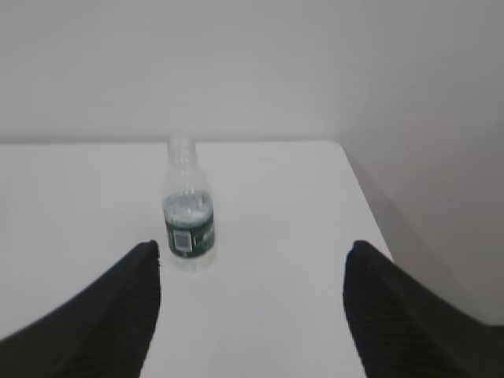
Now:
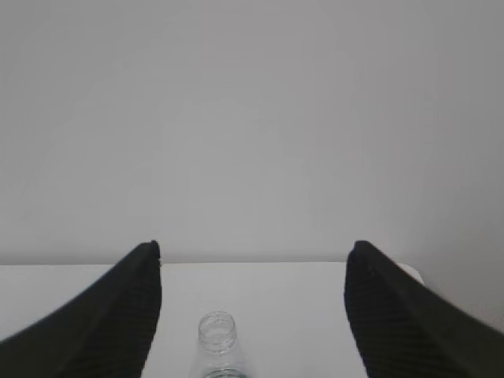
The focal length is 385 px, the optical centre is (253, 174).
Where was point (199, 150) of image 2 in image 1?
[162, 37]
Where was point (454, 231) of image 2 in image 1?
[371, 116]
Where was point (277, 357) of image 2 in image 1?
[227, 201]
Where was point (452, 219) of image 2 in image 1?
[369, 105]
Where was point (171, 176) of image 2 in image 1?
[137, 60]
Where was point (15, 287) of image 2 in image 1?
[2, 157]
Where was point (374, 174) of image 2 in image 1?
[309, 64]
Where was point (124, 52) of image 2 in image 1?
out of view
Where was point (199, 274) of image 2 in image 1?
[164, 149]
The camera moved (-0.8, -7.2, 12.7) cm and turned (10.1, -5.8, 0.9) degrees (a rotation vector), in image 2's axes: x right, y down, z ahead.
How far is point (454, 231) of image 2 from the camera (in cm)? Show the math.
In image 1: (371, 116)
Lens distortion: small
Corrected for the turn = (371, 116) rotated by (-10.1, 5.8, -0.9) degrees = (413, 181)
Shift in y = 181 - 231 = -50 px
Pixels from centre = 181 - 174 = 7 px
Depth = (focal length × move down - pixels from centre × move ahead) / shift = (385 × (-7.2) - 7 × 12.7) / (-50) = (-2772 - 88.9) / (-50) = -2860.9 / (-50) = 57.2 cm
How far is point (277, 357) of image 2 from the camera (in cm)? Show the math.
In image 1: (227, 201)
Lens distortion: small
Corrected for the turn = (227, 201) rotated by (-10.1, 5.8, -0.9) degrees = (267, 271)
Shift in y = 271 - 357 = -86 px
Pixels from centre = 271 - 174 = 97 px
Depth = (focal length × move down - pixels from centre × move ahead) / shift = (385 × (-7.2) - 97 × 12.7) / (-86) = (-2772 - 1231.9) / (-86) = -4003.9 / (-86) = 46.6 cm
